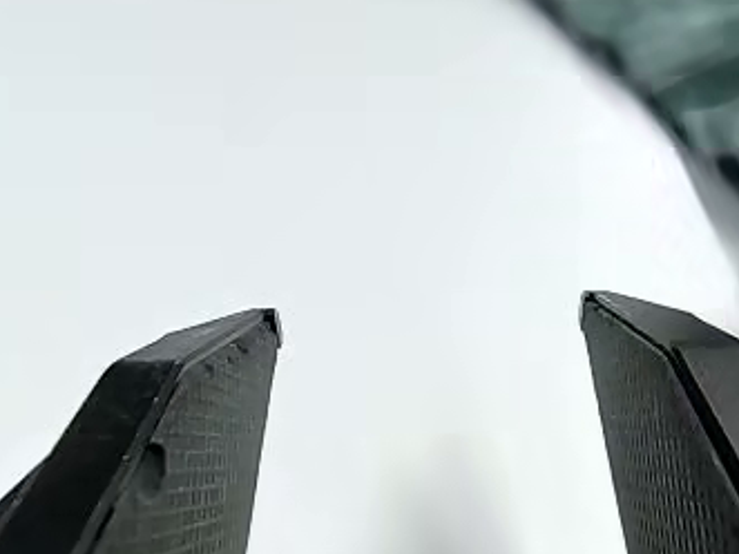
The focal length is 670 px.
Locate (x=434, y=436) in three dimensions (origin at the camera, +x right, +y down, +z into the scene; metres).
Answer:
(0.015, 0.038, 0.157)

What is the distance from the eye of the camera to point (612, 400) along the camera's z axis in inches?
3.42

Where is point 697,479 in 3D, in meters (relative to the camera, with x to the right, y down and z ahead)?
(0.031, 0.019, 0.063)

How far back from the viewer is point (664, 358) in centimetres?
7.0

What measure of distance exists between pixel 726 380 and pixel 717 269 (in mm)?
138

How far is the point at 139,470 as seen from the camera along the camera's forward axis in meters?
0.062

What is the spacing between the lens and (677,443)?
0.067 m

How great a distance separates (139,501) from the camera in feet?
0.201

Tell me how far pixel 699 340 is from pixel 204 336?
5.8cm

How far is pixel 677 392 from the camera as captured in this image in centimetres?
6.7

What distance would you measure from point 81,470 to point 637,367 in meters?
0.059

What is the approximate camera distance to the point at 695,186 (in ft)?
0.700

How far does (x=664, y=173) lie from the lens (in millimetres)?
219

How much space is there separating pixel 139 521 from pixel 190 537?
1.2 centimetres

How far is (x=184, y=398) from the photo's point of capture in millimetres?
71

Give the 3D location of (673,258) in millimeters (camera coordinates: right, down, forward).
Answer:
(88, -5, 193)
